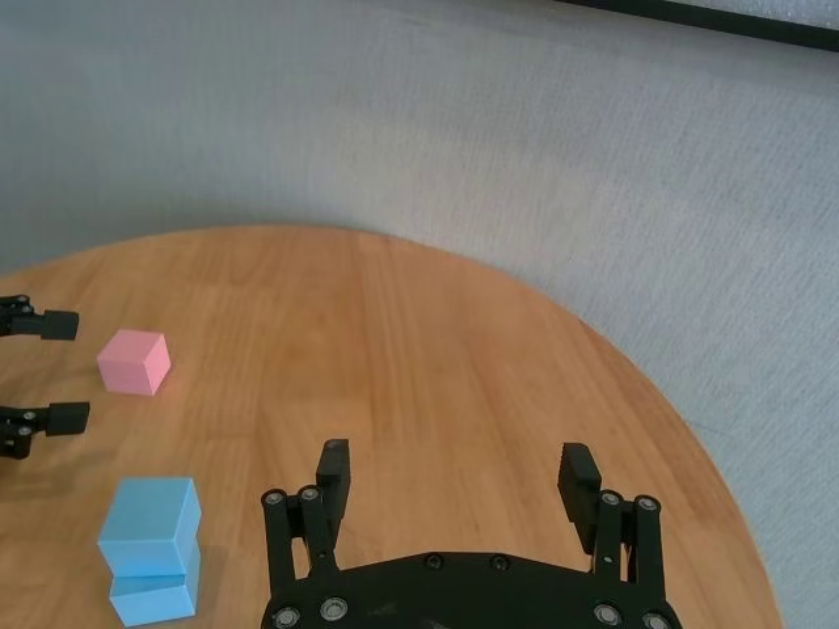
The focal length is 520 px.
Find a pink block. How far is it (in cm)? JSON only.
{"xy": [133, 361], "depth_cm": 32.5}
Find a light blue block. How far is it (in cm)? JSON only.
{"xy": [147, 537], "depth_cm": 20.9}
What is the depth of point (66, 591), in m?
0.243
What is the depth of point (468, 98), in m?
0.450
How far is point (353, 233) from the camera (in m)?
0.546
